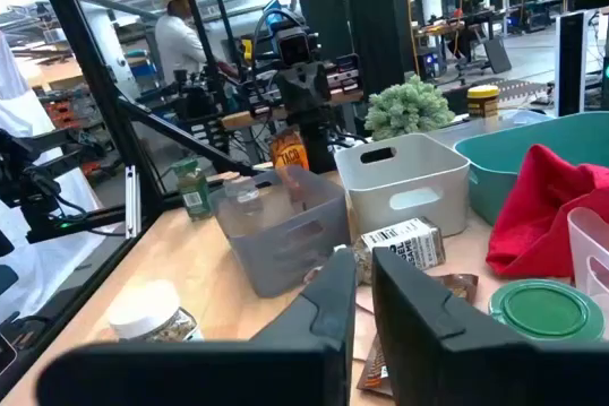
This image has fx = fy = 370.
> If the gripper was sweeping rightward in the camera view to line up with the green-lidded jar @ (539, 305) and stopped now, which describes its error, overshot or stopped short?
Stopped short
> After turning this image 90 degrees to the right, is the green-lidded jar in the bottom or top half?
Bottom
